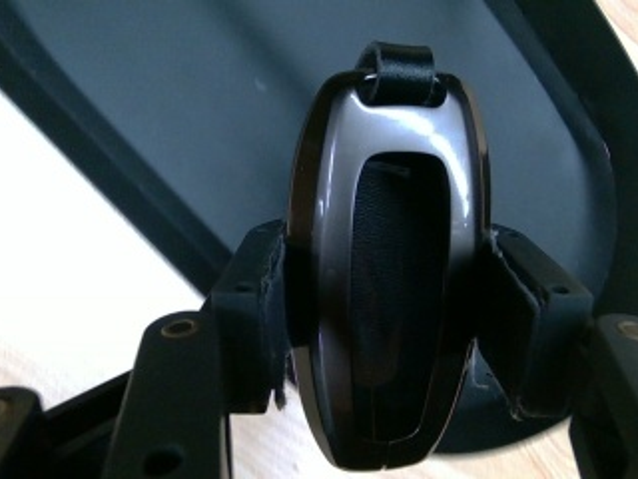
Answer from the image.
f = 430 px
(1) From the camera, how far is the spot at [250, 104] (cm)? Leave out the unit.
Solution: 16
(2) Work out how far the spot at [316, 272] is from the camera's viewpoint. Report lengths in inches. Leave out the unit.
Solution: 3
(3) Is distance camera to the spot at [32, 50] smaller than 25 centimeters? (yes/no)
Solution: Yes.
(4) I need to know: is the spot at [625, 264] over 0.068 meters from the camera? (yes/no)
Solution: Yes.
